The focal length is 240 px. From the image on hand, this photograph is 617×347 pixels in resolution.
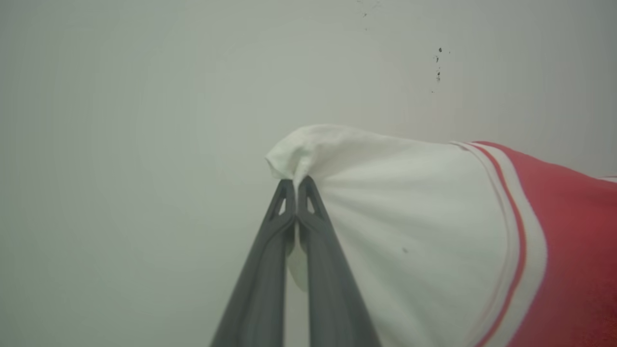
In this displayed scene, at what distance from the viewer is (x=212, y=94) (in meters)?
0.38
